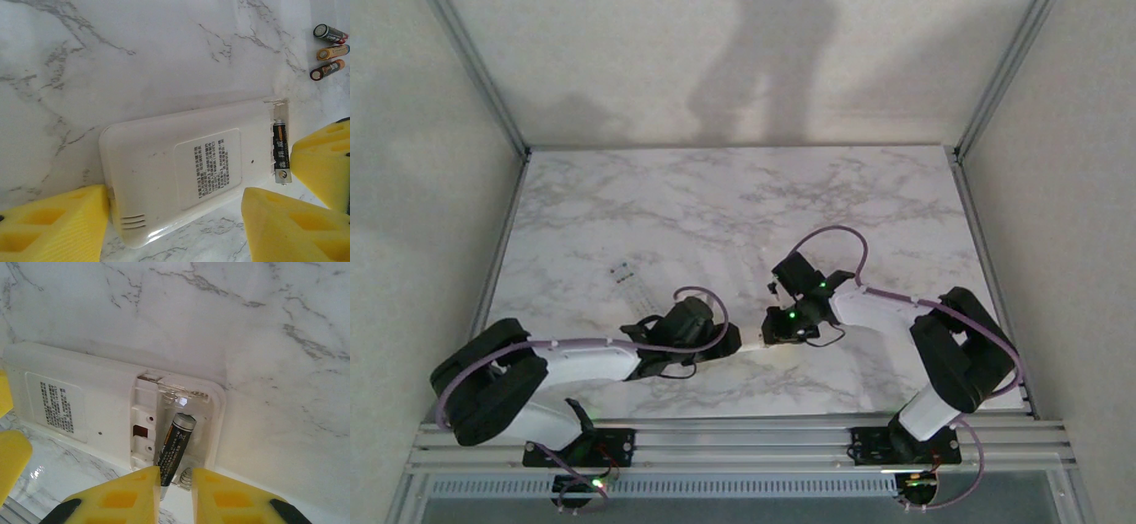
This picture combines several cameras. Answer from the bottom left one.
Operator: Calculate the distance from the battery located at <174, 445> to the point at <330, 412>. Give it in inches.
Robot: 2.3 inches
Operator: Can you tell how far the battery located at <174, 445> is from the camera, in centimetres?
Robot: 8.9 centimetres
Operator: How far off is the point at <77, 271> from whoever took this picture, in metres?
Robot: 0.103 metres
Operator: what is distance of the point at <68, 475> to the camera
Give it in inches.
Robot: 6.4 inches
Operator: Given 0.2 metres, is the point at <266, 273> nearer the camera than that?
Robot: Yep
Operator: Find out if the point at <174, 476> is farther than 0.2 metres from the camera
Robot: Nope
